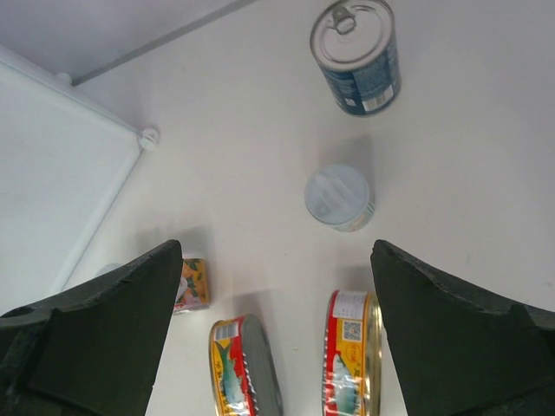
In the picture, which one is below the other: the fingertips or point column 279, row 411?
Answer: Point column 279, row 411.
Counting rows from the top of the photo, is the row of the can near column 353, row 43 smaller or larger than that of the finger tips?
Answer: Smaller.
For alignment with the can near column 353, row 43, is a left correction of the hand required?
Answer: No.
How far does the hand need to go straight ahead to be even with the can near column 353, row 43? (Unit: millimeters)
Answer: 262 mm forward.
